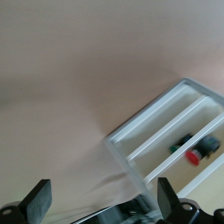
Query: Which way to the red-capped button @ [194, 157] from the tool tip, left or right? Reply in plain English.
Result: In this image, the red-capped button @ [194, 157] sits on the gripper's right.
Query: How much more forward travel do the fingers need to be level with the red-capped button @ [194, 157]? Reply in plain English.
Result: In the pointing direction, the distance still to close between the jaws and the red-capped button @ [194, 157] is 9.2 in.
